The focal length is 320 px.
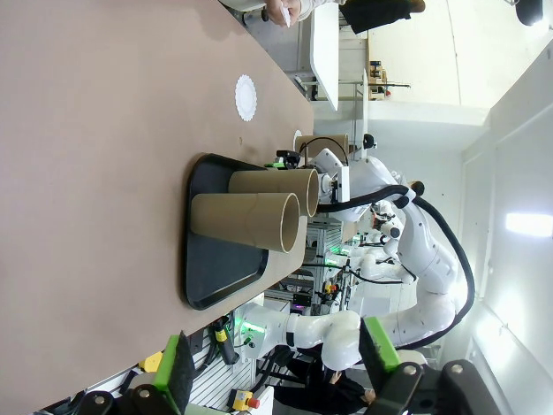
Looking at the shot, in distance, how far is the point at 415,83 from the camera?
3.57 meters

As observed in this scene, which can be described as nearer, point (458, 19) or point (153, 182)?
point (153, 182)

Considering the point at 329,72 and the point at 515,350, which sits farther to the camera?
the point at 515,350

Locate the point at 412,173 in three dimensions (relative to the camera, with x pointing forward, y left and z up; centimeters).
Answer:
(418.8, -190.2, 47.3)

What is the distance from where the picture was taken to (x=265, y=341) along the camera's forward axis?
100.6cm

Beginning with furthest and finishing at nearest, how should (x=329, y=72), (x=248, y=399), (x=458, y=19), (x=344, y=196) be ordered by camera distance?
1. (x=458, y=19)
2. (x=329, y=72)
3. (x=248, y=399)
4. (x=344, y=196)

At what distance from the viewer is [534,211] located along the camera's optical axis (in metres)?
2.40

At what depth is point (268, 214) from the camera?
42.6cm

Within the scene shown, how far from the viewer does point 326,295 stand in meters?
2.54

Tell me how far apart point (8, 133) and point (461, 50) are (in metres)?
4.54

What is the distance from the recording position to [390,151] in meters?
4.29

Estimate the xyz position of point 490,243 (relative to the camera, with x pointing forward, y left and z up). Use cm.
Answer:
(323.9, -257.3, -42.7)

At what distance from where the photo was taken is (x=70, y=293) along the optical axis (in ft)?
0.94

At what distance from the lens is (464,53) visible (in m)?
3.32

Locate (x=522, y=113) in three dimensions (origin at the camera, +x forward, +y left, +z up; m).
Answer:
(2.641, -2.663, 1.030)

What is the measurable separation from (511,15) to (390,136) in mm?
2648

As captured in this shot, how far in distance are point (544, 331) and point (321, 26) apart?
287.8 centimetres

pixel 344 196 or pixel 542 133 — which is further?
pixel 542 133

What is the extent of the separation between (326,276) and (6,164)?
2.43 m

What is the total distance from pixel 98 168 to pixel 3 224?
0.427ft

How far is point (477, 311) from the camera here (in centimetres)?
323.1

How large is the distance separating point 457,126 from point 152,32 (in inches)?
160.51

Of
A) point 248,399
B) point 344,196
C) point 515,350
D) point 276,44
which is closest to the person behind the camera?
point 344,196
